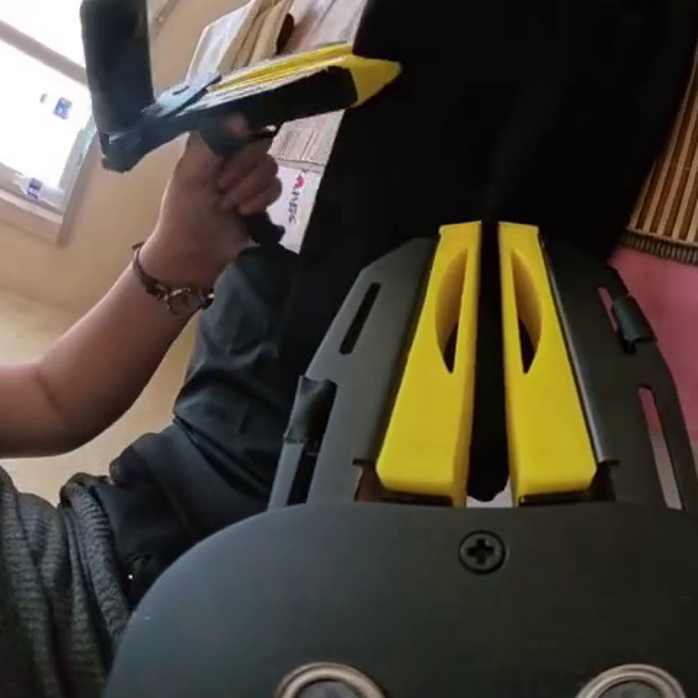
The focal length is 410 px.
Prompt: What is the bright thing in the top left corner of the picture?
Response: It is a window with light coming through it.

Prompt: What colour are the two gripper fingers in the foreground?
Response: Bright yellow

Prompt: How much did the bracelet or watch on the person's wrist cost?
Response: The photo doesn't show its price, so I can't tell.

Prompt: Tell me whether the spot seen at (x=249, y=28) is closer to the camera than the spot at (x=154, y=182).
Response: Yes.

